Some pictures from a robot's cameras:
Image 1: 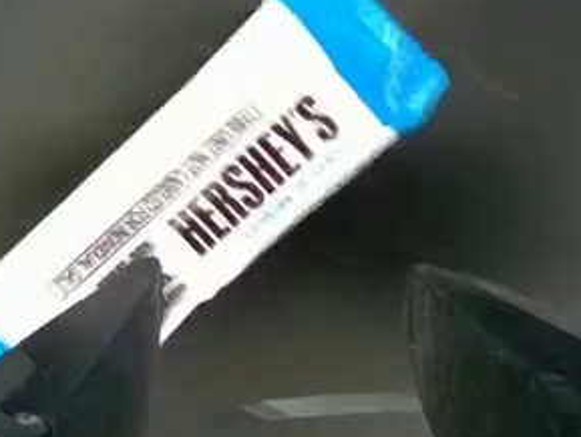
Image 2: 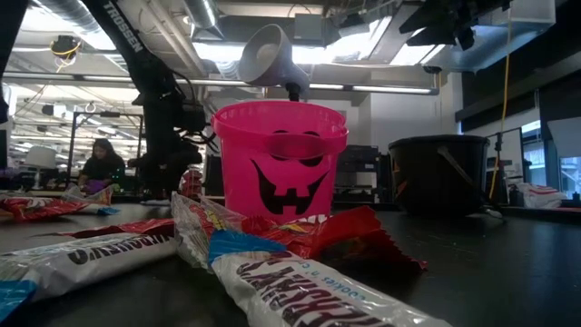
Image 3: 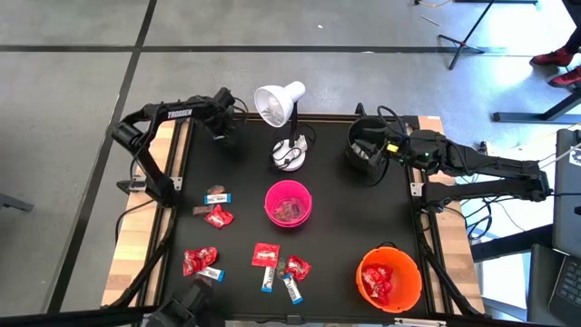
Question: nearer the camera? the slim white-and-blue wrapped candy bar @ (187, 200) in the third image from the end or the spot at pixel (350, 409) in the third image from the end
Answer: The slim white-and-blue wrapped candy bar @ (187, 200) in the third image from the end is the nearer one.

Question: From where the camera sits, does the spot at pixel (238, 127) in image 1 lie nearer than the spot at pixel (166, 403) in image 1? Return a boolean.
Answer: true

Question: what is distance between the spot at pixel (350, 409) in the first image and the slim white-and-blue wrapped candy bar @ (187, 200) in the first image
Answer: I get 5.3 centimeters.

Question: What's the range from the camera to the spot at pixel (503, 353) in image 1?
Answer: The depth is 7.9 centimeters.

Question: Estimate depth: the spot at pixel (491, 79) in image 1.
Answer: I'd estimate 11.4 centimeters.

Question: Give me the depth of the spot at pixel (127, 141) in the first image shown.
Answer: It's 9.8 centimeters away.

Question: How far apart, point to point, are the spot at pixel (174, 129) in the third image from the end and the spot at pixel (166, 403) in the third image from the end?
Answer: My estimate is 5.3 centimeters.

